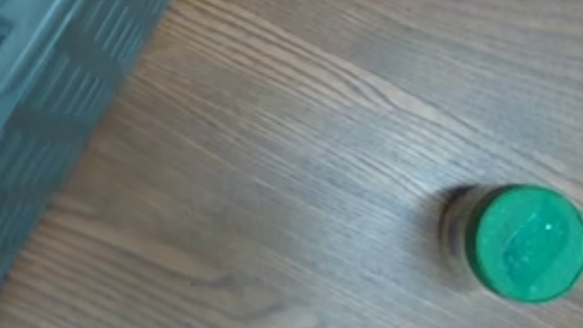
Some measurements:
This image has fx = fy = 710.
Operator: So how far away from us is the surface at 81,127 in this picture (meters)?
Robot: approximately 0.413 meters
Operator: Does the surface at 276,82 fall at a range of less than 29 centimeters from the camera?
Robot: no
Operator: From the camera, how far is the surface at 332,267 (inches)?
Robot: approximately 18.6 inches
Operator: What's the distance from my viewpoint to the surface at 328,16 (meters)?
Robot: approximately 0.479 meters
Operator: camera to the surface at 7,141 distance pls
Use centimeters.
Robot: approximately 28.7 centimeters
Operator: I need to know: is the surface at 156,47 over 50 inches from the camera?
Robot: no
